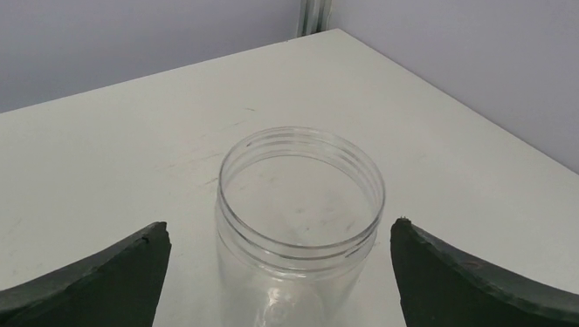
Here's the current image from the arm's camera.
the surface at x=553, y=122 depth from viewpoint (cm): 36.1
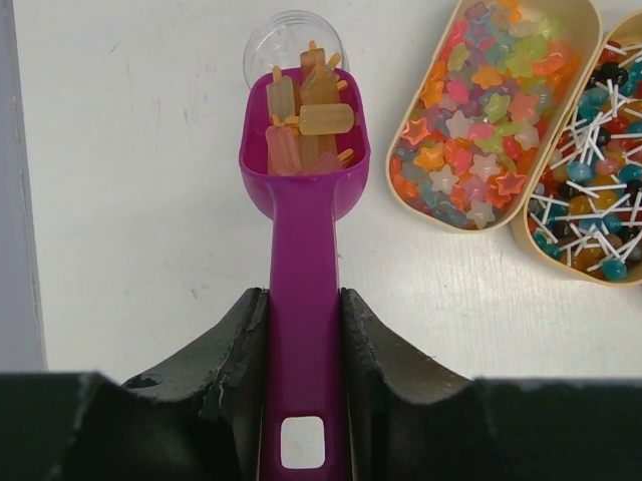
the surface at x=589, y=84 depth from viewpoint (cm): 32.7
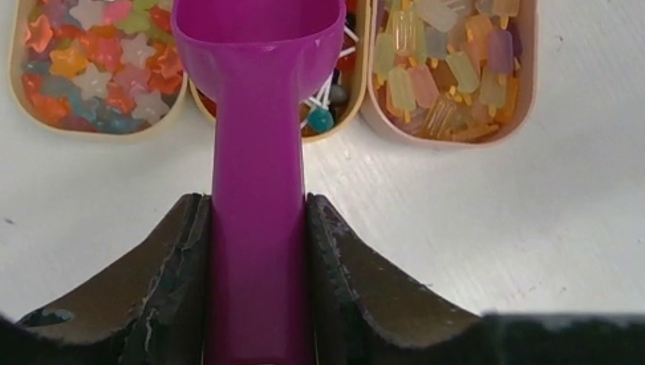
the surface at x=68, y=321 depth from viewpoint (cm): 6.9
